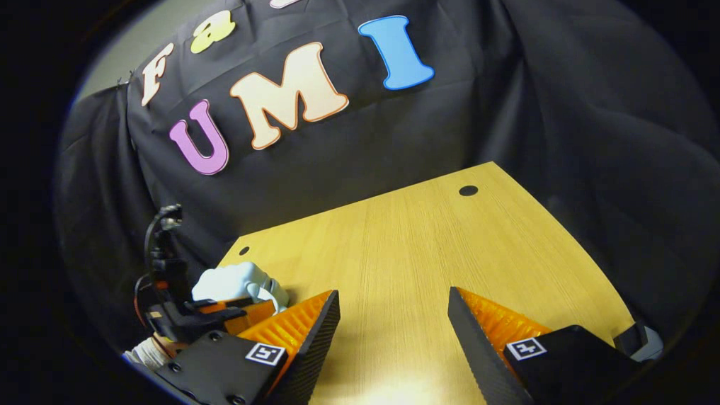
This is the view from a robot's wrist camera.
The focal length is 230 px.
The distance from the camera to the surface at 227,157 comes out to 791 mm.
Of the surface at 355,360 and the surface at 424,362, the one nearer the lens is the surface at 424,362.
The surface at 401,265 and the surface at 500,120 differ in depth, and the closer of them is the surface at 401,265.
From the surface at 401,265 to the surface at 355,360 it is 257 mm.
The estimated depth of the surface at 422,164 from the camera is 765 mm.
